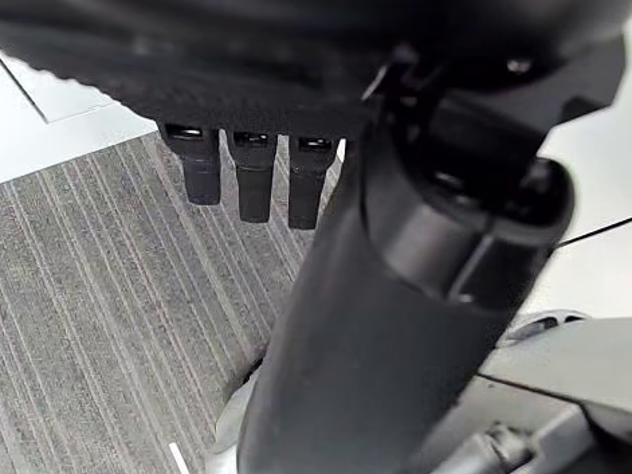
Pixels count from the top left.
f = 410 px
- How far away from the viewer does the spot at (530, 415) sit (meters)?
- About 0.089 meters
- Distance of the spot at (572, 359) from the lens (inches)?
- About 4.2 inches
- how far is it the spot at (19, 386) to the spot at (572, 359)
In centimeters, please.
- About 68.8 centimeters
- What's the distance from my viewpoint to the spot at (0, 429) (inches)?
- About 22.0 inches
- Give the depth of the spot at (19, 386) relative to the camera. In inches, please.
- About 22.4 inches
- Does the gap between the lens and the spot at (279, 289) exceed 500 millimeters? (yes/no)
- Yes
